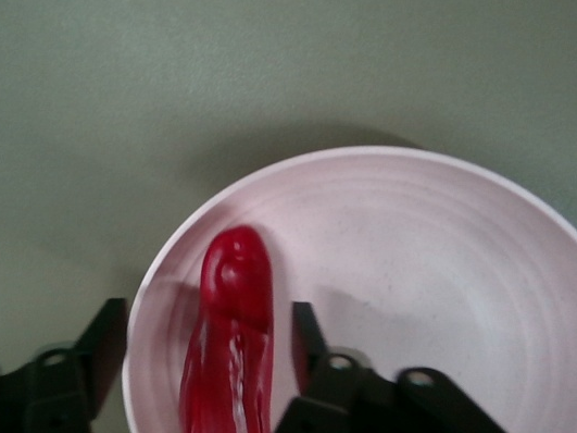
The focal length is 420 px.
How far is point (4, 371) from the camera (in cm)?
21.4
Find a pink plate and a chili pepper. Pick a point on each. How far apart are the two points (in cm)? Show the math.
Pink plate: pixel (427, 271), depth ≈ 17.4 cm
Chili pepper: pixel (231, 329), depth ≈ 16.1 cm
Difference across the image ≈ 8.3 cm
Depth difference = 17.4 − 16.1 = 1.3 cm
Total distance = √(difference across the image² + depth difference²) = √(8.3² + 1.3²) = 8.4 cm
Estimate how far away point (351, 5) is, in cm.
17.2
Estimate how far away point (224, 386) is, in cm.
16.1
